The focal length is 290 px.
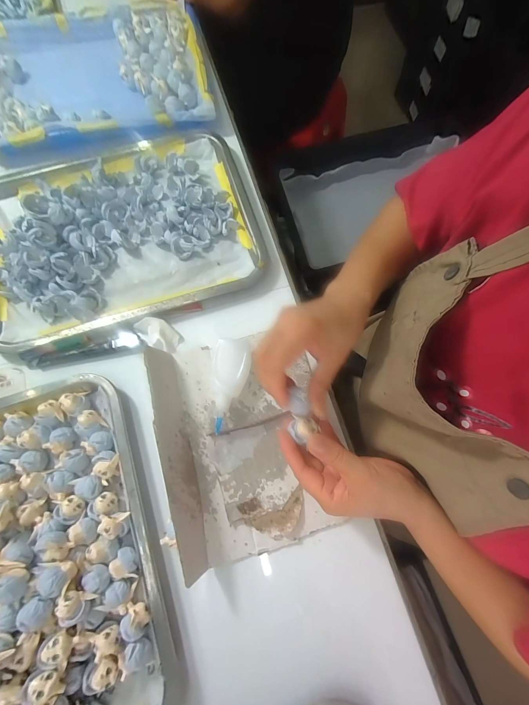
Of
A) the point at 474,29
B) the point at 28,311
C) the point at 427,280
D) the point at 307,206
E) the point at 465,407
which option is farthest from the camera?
the point at 474,29

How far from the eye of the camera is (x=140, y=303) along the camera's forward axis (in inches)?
14.98

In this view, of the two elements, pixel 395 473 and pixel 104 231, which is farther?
pixel 104 231

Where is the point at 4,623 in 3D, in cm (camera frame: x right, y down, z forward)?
(-21.8, 23.1, 24.4)

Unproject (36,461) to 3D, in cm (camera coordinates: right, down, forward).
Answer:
(-23.6, 11.8, 31.7)

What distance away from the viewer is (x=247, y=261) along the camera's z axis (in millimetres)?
402

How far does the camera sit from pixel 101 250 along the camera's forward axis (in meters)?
0.41

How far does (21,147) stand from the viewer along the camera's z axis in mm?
477

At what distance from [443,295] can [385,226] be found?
0.479 ft

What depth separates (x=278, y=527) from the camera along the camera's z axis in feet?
0.94

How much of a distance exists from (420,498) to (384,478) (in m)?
0.03

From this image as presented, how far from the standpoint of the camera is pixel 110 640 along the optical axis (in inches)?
9.83

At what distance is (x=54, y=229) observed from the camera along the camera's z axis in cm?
39.6

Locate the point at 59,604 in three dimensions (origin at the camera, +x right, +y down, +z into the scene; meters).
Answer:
(-0.175, 0.219, 0.247)

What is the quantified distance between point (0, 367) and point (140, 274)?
19.8 cm

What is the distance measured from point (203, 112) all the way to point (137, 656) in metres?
0.65

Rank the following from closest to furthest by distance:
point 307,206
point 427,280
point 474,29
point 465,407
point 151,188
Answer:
point 465,407 < point 427,280 < point 151,188 < point 307,206 < point 474,29

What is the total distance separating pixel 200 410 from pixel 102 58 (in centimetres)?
59.0

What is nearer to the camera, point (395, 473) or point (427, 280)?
point (395, 473)

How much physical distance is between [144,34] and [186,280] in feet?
1.41

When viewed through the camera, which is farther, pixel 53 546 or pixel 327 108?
pixel 327 108

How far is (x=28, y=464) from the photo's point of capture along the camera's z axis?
31.2 centimetres

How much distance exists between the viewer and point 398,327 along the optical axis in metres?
0.28
